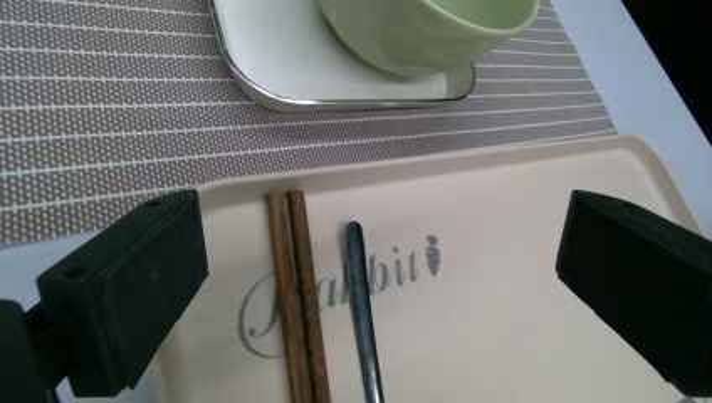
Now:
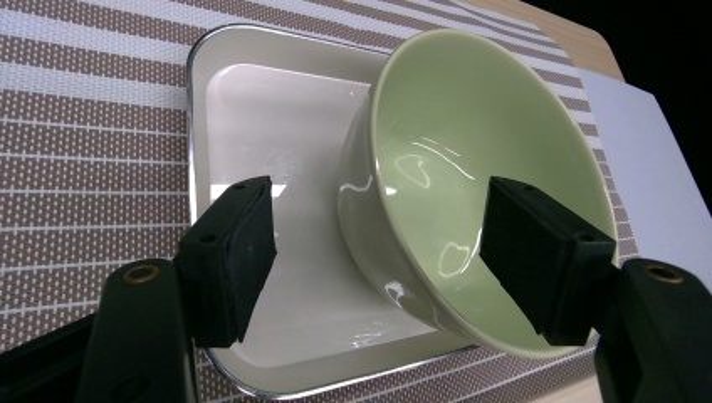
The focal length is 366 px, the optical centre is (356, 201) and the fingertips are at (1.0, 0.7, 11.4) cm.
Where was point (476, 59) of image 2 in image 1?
out of view
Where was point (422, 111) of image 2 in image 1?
out of view
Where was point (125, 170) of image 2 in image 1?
out of view
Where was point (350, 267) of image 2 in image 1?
[335, 51]
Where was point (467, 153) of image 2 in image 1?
out of view
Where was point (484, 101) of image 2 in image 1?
out of view
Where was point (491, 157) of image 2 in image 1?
out of view
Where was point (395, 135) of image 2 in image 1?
out of view
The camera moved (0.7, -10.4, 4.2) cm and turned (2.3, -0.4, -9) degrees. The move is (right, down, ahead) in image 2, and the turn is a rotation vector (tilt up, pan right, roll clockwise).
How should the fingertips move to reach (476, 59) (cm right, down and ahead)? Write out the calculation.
Same point in image 1: out of view, so can't triangulate
Depth ≈ 15.4 cm
Right of the camera = (x − centre x) × depth ÷ focal length = (476 − 356) × 15.4 ÷ 366 = 5.0 cm
Down from the camera = (y − centre y) × depth ÷ focal length = (59 − 201) × 15.4 ÷ 366 = -6.0 cm
Offset = (right, down, depth) − fingertips = (5.0, -6.0, 15.4) − (1.0, 0.7, 11.4) = (4.0, -6.7, 4.0) cm
Would closing now pinch that exact spot? no
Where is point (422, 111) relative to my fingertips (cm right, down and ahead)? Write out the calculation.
Same point in image 1: out of view, so can't triangulate
Depth ≈ 17.1 cm
Right of the camera = (x − centre x) × depth ÷ focal length = (422 − 356) × 17.1 ÷ 366 = 3.1 cm
Down from the camera = (y − centre y) × depth ÷ focal length = (111 − 201) × 17.1 ÷ 366 = -4.2 cm
Offset = (right, down, depth) − fingertips = (3.1, -4.2, 17.1) − (1.0, 0.7, 11.4) = (2.1, -4.9, 5.7) cm
Would closing now pinch that exact spot? no
